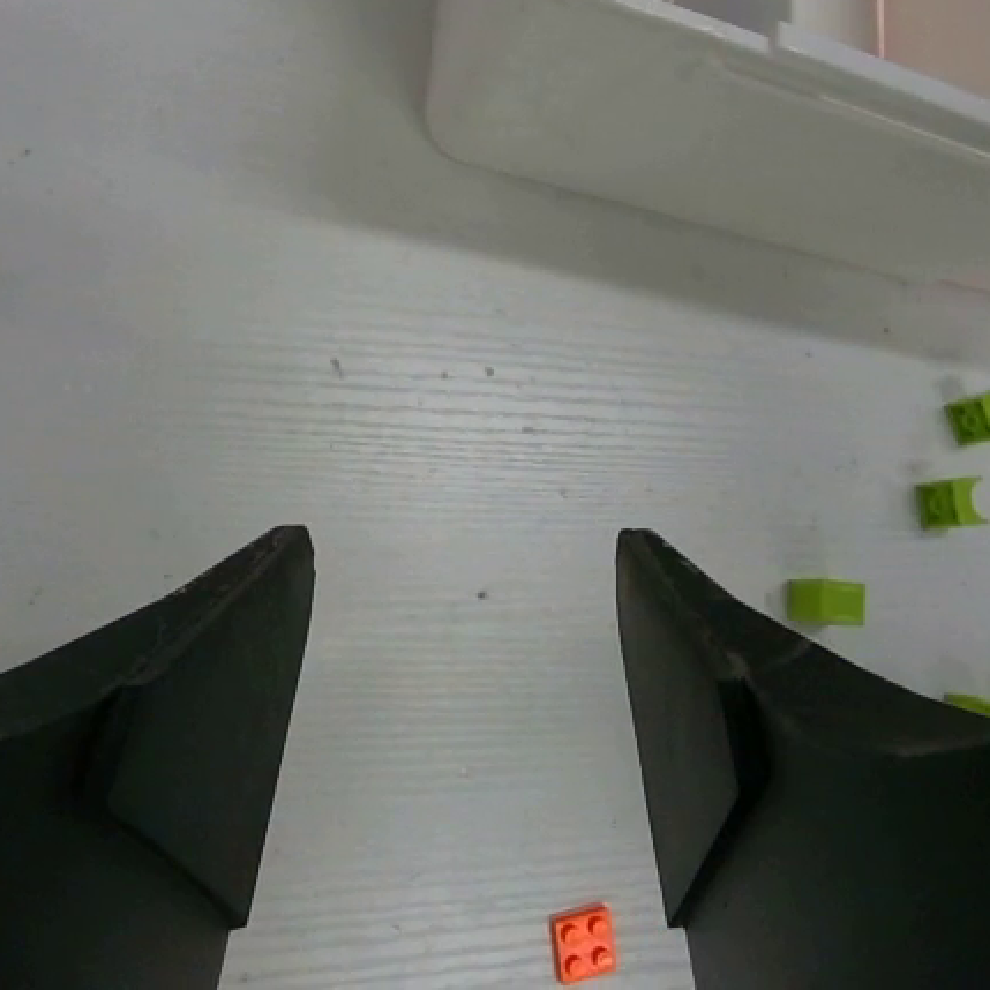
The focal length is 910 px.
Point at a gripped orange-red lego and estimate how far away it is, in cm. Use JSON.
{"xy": [585, 949], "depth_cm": 23.8}
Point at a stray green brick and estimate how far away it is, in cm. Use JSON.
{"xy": [815, 598], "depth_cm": 27.1}
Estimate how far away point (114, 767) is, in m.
0.074
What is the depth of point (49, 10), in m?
0.231
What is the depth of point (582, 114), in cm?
22.5
